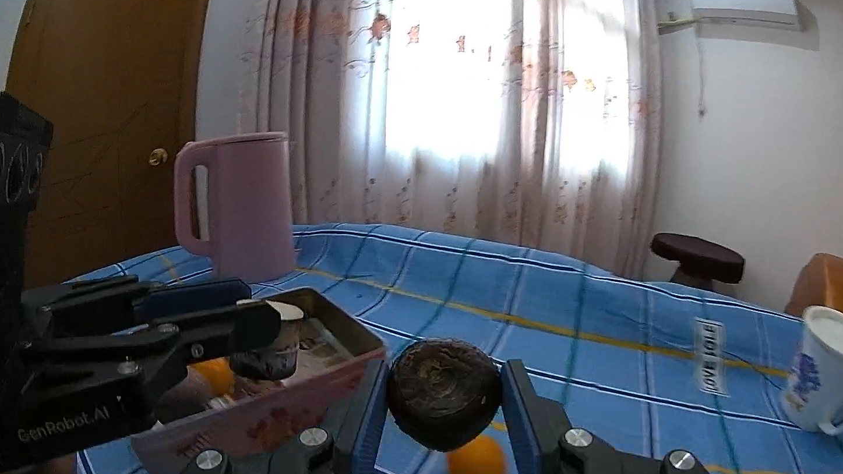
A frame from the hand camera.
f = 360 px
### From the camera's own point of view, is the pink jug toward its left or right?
left

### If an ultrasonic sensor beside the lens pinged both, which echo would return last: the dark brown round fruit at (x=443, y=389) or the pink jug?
the pink jug

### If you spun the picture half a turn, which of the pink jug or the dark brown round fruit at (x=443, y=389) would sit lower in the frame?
the pink jug

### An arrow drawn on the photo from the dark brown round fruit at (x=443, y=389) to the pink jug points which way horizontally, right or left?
left

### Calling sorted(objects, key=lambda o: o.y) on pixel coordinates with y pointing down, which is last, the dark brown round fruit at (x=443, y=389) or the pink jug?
the dark brown round fruit

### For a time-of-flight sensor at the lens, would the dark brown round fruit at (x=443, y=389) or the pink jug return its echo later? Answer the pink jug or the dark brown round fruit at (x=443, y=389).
the pink jug

